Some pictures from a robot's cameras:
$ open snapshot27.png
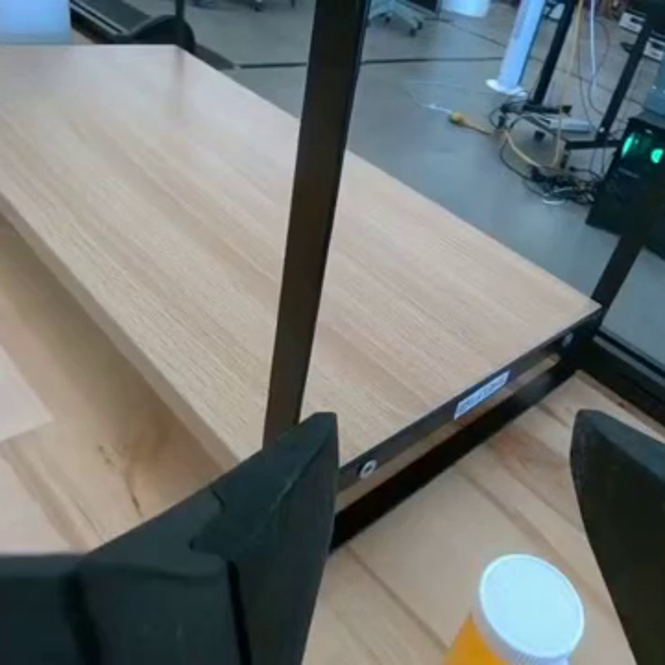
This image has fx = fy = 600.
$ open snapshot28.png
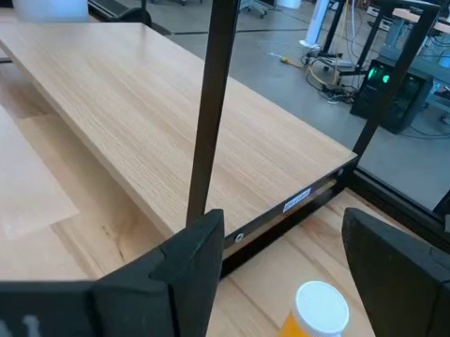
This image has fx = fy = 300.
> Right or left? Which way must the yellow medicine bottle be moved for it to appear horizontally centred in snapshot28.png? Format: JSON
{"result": "left"}
